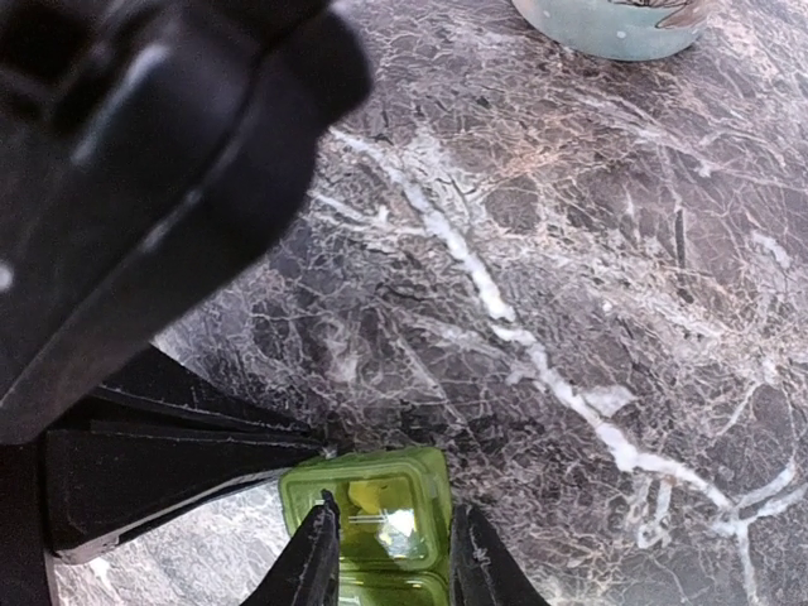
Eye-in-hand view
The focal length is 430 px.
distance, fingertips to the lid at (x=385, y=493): 0.4 inches
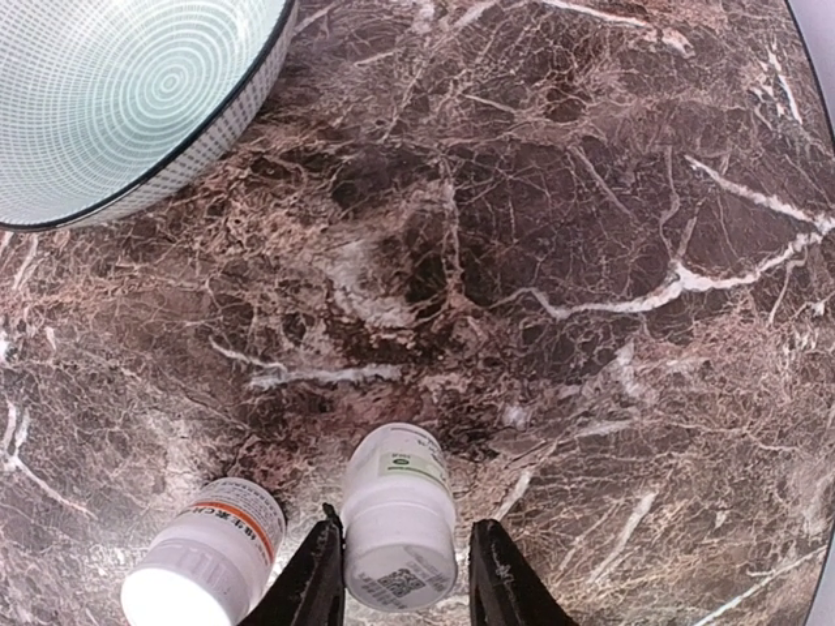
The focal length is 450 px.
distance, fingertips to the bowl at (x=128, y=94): 6.2 inches
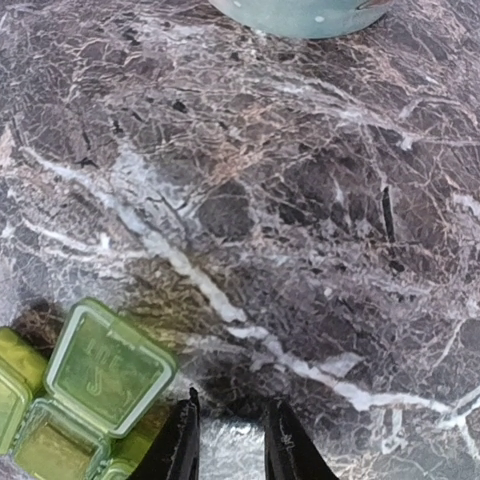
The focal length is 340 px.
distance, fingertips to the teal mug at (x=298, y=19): 4.5 inches
